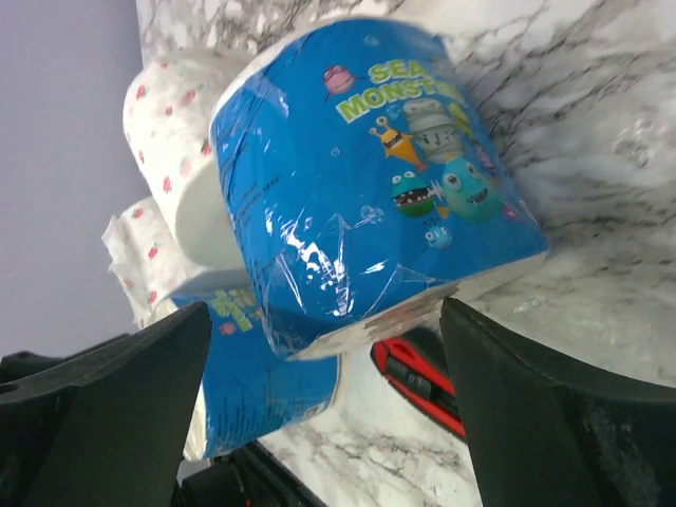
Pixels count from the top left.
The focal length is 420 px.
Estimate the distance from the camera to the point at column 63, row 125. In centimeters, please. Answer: About 59 centimeters.
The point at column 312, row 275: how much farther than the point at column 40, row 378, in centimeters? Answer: Looks like 4 centimeters.
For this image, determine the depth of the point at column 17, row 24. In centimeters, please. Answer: It's 55 centimeters away.
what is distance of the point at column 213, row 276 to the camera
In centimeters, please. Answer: 31 centimeters from the camera.
